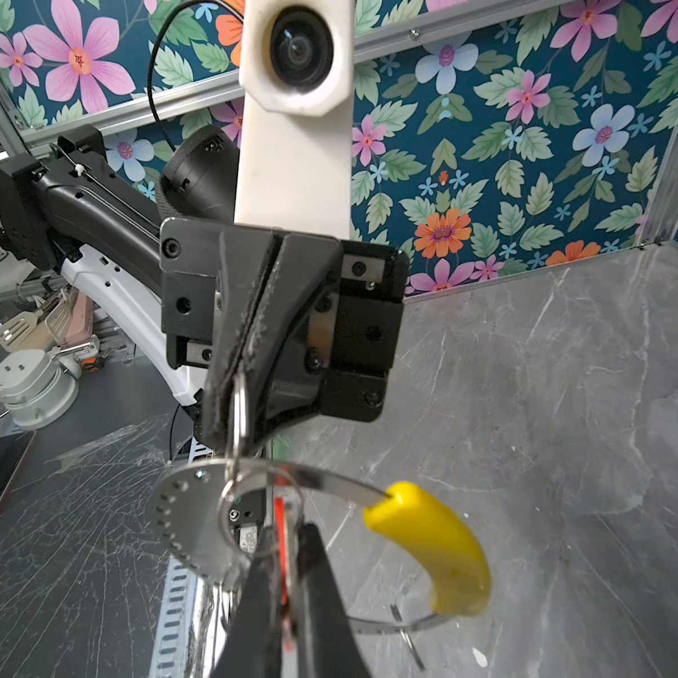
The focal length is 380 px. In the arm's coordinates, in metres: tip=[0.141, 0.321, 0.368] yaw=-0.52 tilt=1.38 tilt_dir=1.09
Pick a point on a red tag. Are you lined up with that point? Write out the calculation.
Red tag: pixel (281, 529)
Going straight down, the gripper lands at: (282, 544)
Gap right in the picture ≈ 0.002 m
Gap up in the picture ≈ -0.001 m
Picture right, in the arm's axes = (cos(yaw), sin(yaw)) = (cos(-0.52), sin(-0.52)) = (0.868, -0.497)
Picture up, in the arm's axes = (-sin(yaw), cos(yaw)) = (0.497, 0.868)
Move = gap right · picture right + gap up · picture up = 0.002 · (0.868, -0.497) + (-0.001) · (0.497, 0.868) = (0.001, -0.002) m
Goal = tip + move = (0.141, 0.321) + (0.001, -0.002) = (0.142, 0.319) m
Distance to move = √(0.001² + (-0.002)²) = 0.002 m
Lined up (within 0.02 m)? 0.002 < 0.02, so yes
